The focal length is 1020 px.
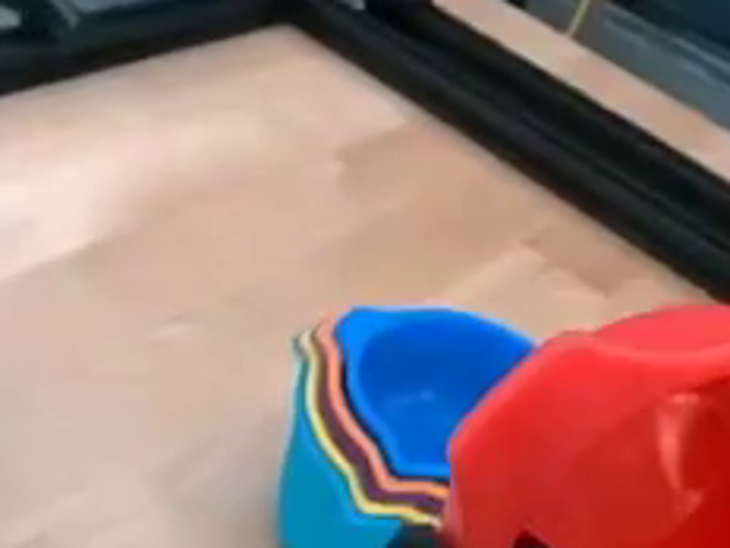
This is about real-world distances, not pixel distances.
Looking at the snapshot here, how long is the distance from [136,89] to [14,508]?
10.14 inches

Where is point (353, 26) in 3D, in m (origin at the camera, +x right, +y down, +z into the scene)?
(-0.006, -0.133, 0.572)

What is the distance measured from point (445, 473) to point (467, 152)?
0.998 ft

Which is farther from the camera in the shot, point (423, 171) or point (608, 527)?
point (423, 171)

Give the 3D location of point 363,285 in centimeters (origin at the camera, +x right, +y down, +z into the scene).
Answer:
(-0.1, 0.5, 41.8)

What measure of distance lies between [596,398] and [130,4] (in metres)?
0.456

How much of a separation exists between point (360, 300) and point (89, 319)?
108 millimetres

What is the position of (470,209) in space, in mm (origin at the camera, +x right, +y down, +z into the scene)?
(50, -29, 490)

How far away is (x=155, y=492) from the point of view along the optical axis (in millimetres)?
304

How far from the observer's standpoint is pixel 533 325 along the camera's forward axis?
0.428 metres

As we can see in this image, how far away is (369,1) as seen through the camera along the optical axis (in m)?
0.600

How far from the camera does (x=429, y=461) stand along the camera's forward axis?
0.839 feet

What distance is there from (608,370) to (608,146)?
0.462 metres

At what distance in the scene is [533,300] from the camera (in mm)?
443

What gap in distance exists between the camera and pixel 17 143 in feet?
1.412

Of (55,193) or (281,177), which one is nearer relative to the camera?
(55,193)

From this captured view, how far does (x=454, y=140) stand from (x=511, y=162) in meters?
0.032

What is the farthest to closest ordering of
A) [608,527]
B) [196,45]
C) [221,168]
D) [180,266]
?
[196,45] → [221,168] → [180,266] → [608,527]

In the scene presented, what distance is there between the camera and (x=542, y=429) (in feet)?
0.322

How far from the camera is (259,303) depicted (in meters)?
0.391

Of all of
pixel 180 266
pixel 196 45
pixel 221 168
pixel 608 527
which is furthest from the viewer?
pixel 196 45

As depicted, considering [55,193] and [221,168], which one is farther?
[221,168]

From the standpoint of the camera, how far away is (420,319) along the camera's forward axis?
29.5cm
